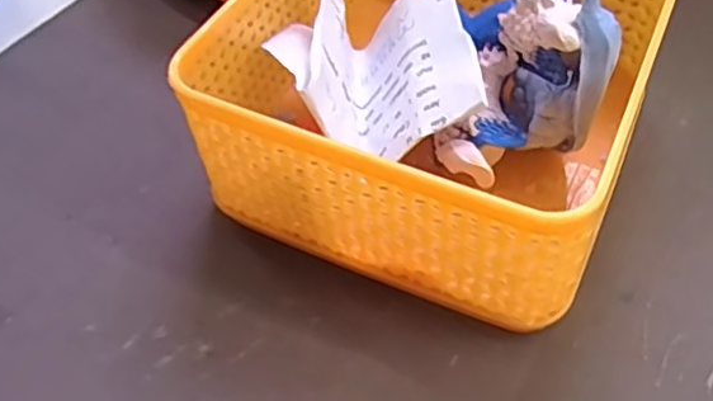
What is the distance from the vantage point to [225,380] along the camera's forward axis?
0.22 metres

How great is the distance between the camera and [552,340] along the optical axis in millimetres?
221

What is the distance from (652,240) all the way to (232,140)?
0.14m

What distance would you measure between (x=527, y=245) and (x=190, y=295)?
0.12 m

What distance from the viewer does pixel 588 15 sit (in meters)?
0.20

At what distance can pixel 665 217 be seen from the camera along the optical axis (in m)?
0.24

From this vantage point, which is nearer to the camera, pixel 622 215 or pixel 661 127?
pixel 622 215

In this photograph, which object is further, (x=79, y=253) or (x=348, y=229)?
(x=79, y=253)

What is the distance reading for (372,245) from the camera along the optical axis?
0.22 m

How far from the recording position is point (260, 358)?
0.23m

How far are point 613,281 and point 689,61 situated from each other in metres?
0.12

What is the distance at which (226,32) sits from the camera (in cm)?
23.1

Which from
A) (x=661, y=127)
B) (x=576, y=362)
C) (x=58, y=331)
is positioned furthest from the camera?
(x=661, y=127)

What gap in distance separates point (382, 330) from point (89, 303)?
0.307 feet

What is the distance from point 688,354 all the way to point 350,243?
109 mm

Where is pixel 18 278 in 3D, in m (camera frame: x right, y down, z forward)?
(-0.107, 0.024, 0.249)

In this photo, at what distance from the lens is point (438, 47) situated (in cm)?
23.6

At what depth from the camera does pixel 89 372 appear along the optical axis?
9.01 inches

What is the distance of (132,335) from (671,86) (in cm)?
22.0

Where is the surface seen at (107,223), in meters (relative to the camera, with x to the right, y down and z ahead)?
(-0.086, 0.008, 0.264)

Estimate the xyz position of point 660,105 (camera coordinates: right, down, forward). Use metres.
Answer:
(0.121, -0.037, 0.275)

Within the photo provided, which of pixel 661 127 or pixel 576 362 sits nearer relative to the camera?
pixel 576 362

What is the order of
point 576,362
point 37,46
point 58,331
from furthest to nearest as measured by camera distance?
point 37,46
point 58,331
point 576,362
